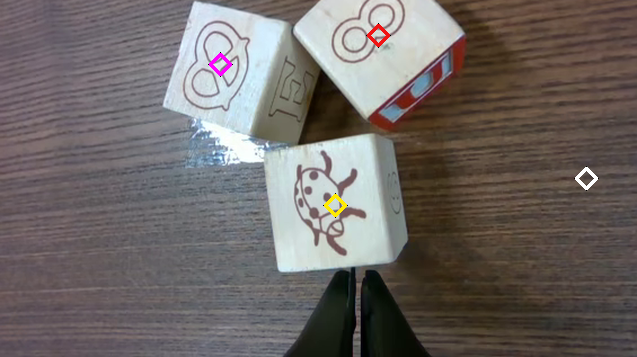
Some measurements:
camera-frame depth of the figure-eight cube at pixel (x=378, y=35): 85 millimeters
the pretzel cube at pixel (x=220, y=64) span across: 38 millimeters
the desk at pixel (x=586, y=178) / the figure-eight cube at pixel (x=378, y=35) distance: 69 millimeters
